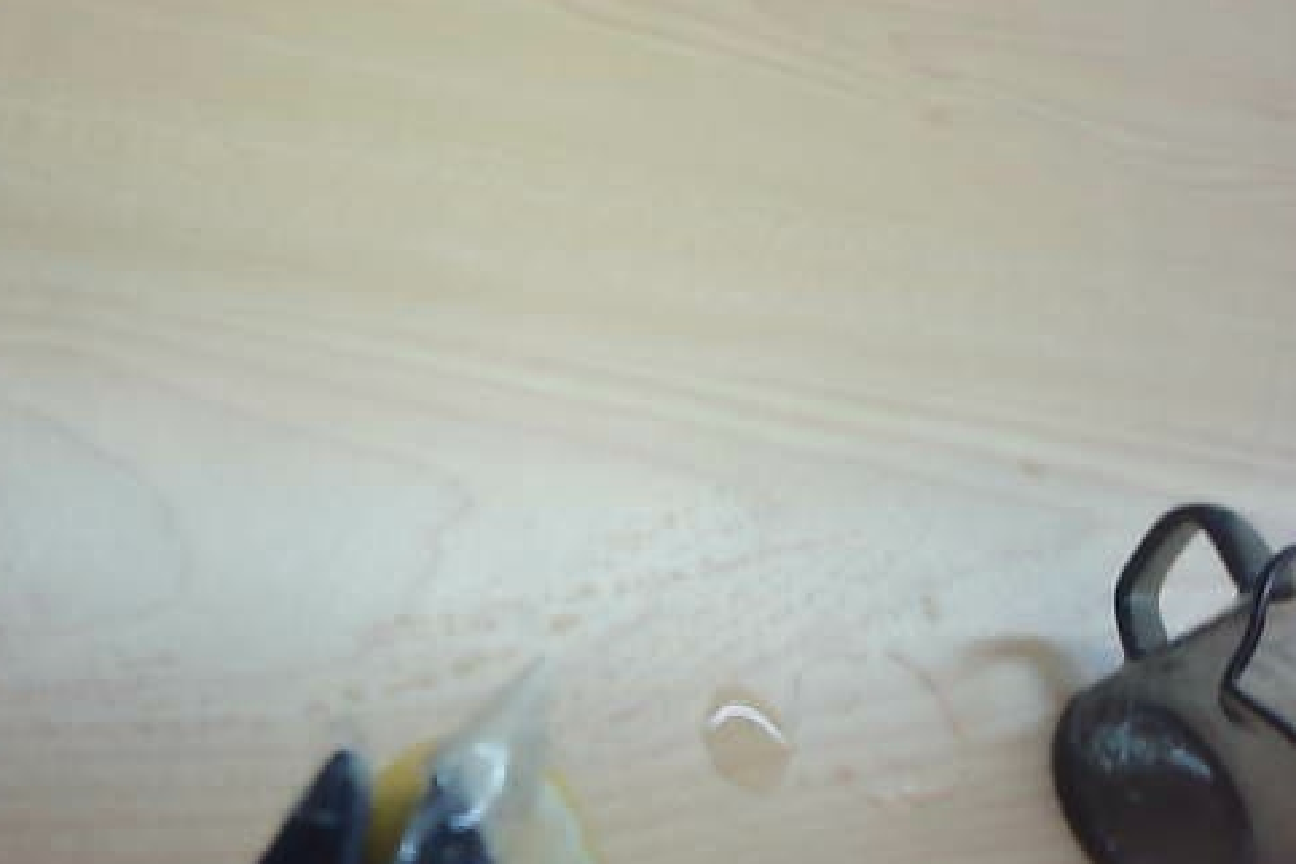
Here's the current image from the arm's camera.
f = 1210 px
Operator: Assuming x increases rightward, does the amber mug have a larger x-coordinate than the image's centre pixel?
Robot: Yes
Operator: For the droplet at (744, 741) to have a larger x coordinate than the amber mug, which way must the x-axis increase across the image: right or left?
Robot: Left
